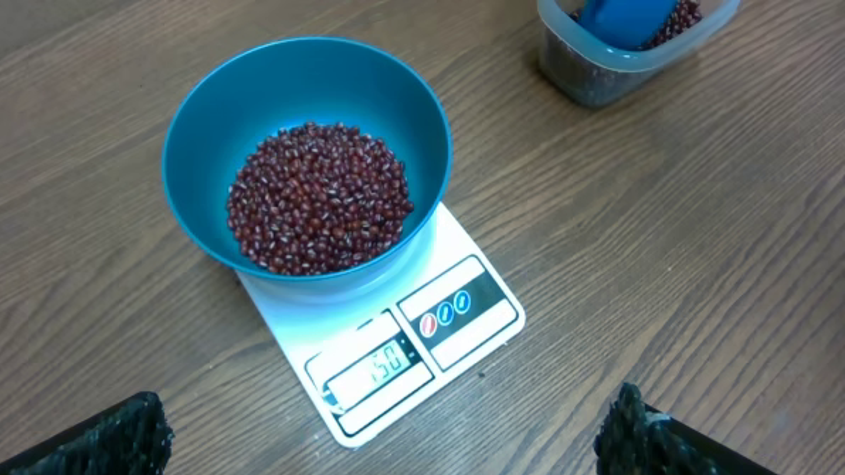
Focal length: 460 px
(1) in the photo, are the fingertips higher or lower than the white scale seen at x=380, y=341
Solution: Lower.
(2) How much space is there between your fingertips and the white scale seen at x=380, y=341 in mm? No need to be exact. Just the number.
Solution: 212
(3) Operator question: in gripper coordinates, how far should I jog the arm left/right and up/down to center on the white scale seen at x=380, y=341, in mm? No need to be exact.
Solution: 8 left, then 113 down
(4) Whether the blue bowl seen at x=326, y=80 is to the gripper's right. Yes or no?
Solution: No.
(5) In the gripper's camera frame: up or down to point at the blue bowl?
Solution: up
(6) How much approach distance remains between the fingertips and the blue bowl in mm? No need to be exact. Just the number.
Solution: 270
